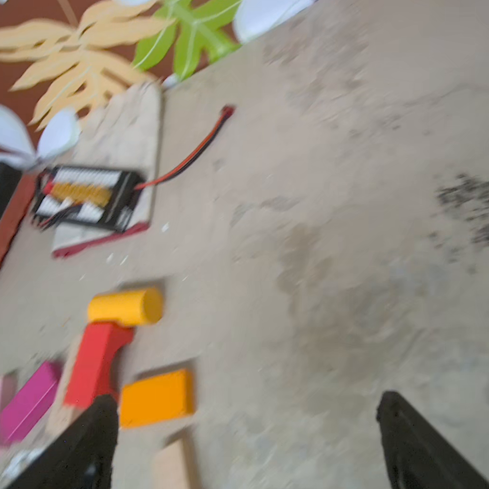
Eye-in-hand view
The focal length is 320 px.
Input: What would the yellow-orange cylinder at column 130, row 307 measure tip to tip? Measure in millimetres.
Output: 67 millimetres
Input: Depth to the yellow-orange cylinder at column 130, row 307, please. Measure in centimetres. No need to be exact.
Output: 27 centimetres
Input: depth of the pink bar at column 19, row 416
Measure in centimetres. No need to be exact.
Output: 28 centimetres
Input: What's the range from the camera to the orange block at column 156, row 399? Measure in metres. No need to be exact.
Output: 0.24 metres
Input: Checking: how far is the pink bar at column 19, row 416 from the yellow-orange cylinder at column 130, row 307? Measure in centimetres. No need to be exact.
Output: 14 centimetres
